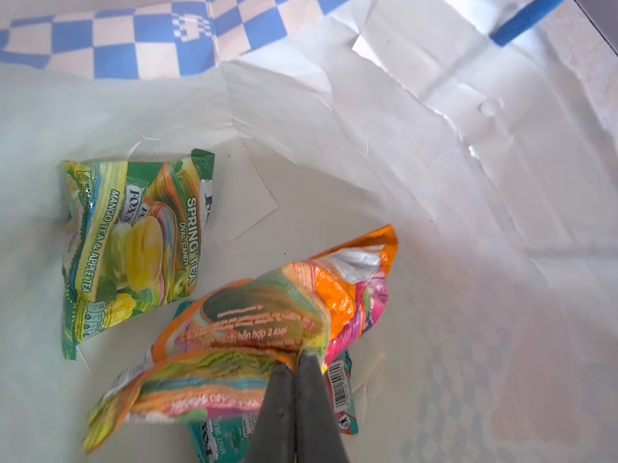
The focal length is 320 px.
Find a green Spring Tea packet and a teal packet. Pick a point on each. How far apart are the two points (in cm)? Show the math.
Green Spring Tea packet: at (130, 246), depth: about 23.1 cm
Teal packet: at (220, 441), depth: about 26.9 cm
Offset across the image: about 16.8 cm
Depth offset = 26.9 - 23.1 = 3.8 cm
Distance = sqrt(offset across the image^2 + depth offset^2) = sqrt(16.8^2 + 3.8^2) = 17.2 cm
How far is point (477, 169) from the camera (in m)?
0.138
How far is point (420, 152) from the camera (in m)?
0.160
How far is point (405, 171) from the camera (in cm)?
17.7
